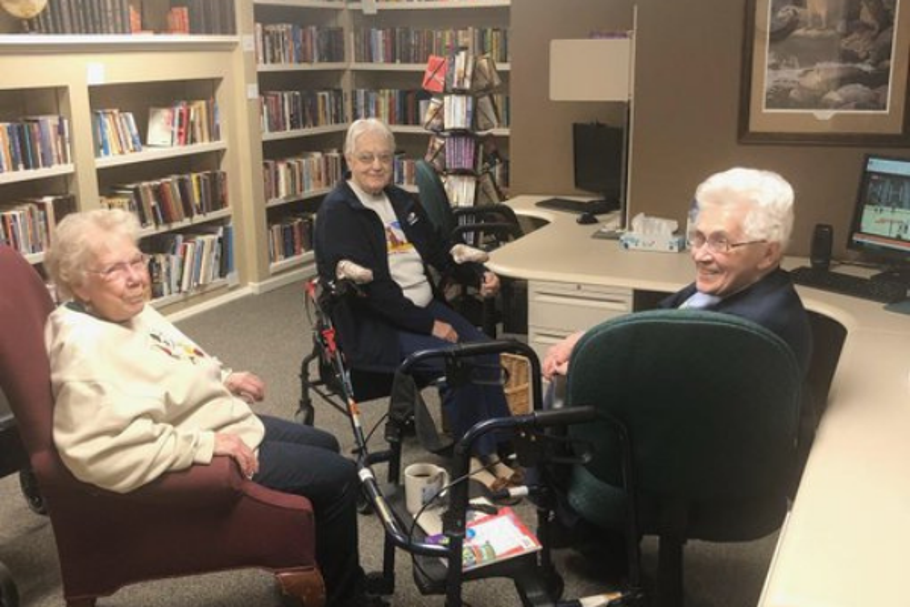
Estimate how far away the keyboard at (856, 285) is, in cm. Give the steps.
Edges: (791, 278), (909, 283)
Real span ≈ 38.3 cm
Span in pixels = √((909 − 791)² + (283 − 278)²) = 118 px
Focal length ≈ 880 px
Distance = focal length × real span ÷ span in pixels = 880 × 38.3 ÷ 118 = 285.6 cm
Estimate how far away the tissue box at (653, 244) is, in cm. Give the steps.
Edges: (620, 241), (685, 243)
Real span ≈ 24.4 cm
Span in pixels = √((685 − 620)² + (243 − 241)²) = 65 px
Distance = focal length × real span ÷ span in pixels = 880 × 24.4 ÷ 65 = 330.3 cm
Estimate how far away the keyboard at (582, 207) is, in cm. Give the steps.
Edges: (536, 205), (618, 207)
Real span ≈ 39.9 cm
Span in pixels = √((618 − 536)² + (207 − 205)²) = 82 px
Distance = focal length × real span ÷ span in pixels = 880 × 39.9 ÷ 82 = 428.2 cm
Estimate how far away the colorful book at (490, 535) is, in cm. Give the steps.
Edges: (426, 543), (519, 518)
Real span ≈ 21.8 cm
Span in pixels = √((519 − 426)² + (543 − 518)²) = 96 px
Distance = focal length × real span ÷ span in pixels = 880 × 21.8 ÷ 96 = 199.8 cm
